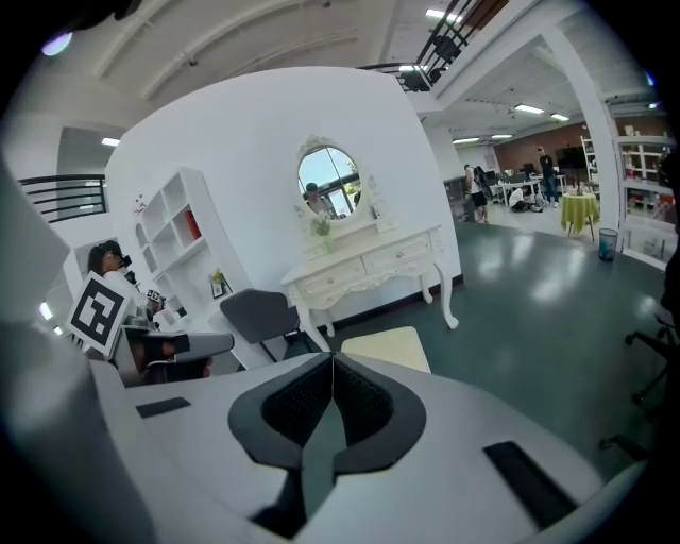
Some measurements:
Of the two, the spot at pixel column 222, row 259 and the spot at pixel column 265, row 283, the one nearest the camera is the spot at pixel column 222, row 259.
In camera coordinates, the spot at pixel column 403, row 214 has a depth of 116 centimeters.
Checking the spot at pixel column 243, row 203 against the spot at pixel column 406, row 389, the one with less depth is the spot at pixel column 406, row 389.
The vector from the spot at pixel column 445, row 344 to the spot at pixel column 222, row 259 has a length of 176 centimeters.
